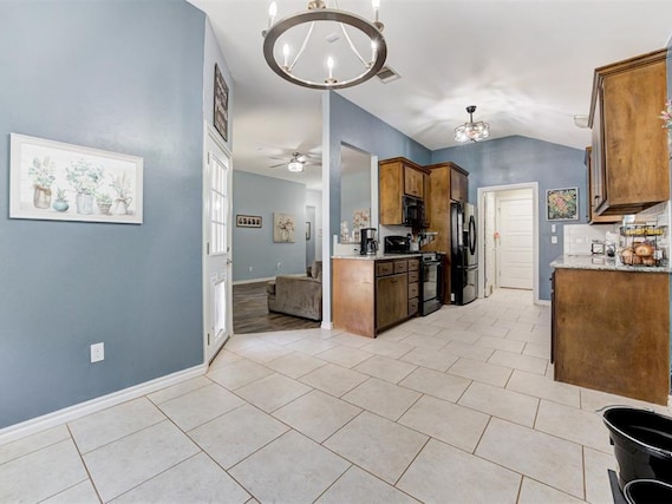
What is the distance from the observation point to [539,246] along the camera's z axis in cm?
566

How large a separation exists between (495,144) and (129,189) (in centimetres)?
623

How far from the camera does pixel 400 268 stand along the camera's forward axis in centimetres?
410

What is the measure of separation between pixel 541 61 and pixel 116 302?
4236mm

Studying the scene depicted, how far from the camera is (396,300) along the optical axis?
397 cm

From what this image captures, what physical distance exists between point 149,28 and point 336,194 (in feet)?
7.94

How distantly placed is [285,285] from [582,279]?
11.3 ft

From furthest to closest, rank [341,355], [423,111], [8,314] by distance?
[423,111] → [341,355] → [8,314]

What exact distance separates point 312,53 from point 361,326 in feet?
9.84

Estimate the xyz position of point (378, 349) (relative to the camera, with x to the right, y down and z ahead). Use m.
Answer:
(0.43, 1.01, 3.16)

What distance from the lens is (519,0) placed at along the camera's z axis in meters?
2.28

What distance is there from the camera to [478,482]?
1.42 meters

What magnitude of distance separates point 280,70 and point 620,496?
265 cm

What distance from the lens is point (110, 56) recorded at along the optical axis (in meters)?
1.97

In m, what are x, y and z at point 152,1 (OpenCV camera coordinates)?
(-1.36, -1.86, 2.20)

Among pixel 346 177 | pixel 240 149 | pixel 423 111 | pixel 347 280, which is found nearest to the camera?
pixel 347 280

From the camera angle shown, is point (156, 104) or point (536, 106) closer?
point (156, 104)

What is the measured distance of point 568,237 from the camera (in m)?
4.59

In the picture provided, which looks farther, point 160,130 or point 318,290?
point 318,290

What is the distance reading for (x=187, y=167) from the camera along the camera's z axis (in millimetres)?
2433

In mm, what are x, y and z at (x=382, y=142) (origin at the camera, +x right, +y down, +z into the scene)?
(725, -1766, 4938)

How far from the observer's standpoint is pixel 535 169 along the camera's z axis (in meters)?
5.69

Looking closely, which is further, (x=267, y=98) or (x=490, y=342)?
(x=267, y=98)
